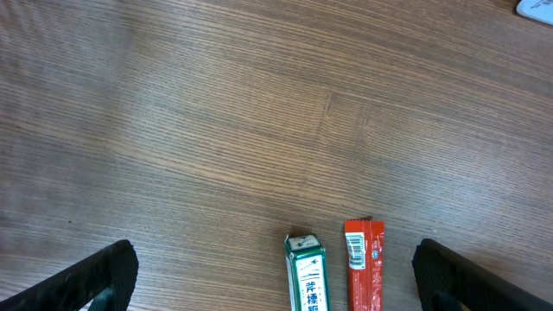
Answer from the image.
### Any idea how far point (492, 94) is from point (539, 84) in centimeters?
The estimated distance from point (539, 84) to point (492, 94) is 4.7 centimeters.

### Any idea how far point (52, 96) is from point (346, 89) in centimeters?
The estimated distance from point (346, 89) to point (52, 96) is 23.5 centimeters.

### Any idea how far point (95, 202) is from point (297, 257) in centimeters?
The estimated distance from point (297, 257) to point (95, 202) is 17.0 centimeters.

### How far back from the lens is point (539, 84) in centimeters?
The z-distance from the camera to point (539, 84) is 25.7 centimeters.

